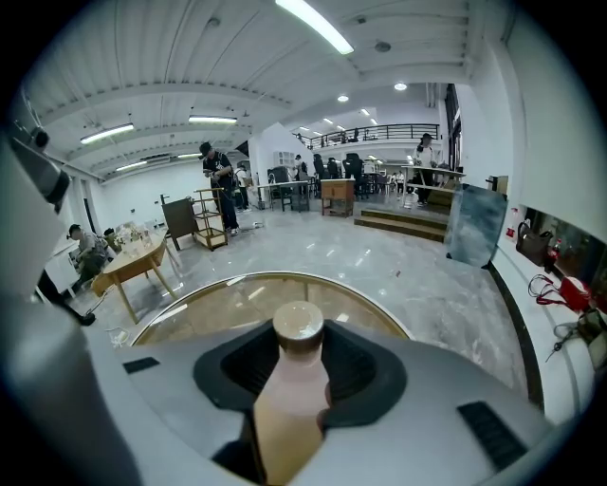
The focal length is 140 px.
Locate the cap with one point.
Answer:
[298,324]

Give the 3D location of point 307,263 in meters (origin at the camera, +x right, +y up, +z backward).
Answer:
(0.038, -0.138, -1.334)

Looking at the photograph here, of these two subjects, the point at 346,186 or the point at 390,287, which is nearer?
the point at 390,287

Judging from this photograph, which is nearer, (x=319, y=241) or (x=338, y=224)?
(x=319, y=241)

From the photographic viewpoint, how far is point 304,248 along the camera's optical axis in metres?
1.638

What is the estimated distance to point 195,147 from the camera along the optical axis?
12.557 feet

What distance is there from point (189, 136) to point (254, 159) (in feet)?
7.644

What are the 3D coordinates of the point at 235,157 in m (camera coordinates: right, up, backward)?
(-2.759, 3.720, -4.935)

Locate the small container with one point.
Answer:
(294,388)

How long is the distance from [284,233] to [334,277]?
128.3 cm

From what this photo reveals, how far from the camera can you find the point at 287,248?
5.475ft

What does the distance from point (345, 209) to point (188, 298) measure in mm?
2868

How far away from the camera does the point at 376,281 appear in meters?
1.021

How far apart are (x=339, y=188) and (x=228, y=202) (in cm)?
201.0

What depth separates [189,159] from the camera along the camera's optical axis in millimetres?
3897

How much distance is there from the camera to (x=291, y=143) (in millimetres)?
4649

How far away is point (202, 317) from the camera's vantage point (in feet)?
1.123

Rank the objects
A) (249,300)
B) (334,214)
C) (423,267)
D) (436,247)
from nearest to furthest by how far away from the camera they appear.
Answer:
(249,300), (423,267), (436,247), (334,214)

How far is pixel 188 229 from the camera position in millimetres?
1891
